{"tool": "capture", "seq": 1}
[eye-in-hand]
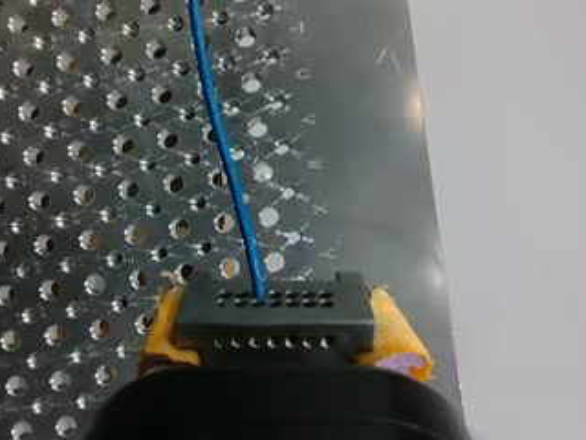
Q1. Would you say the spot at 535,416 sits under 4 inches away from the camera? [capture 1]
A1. No.

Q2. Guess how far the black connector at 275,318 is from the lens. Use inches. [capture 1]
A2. 4.6 inches.

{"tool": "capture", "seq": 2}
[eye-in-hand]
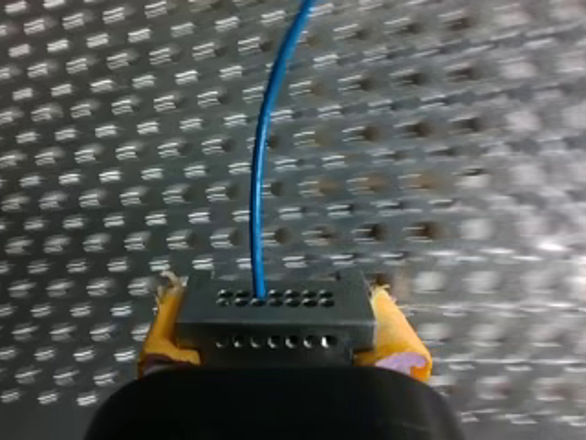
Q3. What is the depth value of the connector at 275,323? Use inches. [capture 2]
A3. 4.5 inches.

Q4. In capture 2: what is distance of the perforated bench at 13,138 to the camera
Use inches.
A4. 9.9 inches.

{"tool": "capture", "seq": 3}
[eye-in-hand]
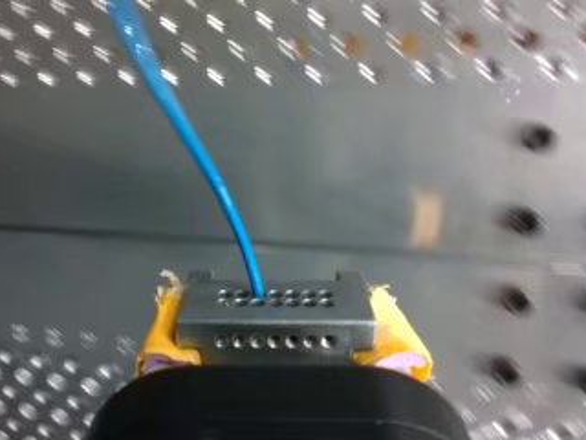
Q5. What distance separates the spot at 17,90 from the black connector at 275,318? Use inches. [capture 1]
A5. 7.6 inches.

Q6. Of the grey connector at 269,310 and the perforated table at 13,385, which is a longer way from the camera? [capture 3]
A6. The perforated table.

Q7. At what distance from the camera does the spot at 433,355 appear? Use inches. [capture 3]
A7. 8.7 inches.

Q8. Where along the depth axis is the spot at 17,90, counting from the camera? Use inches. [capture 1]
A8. 9.6 inches.

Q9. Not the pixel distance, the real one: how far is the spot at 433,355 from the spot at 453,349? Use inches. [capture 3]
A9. 0.3 inches.

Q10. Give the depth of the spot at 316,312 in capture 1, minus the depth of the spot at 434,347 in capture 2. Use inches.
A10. -3.8 inches.

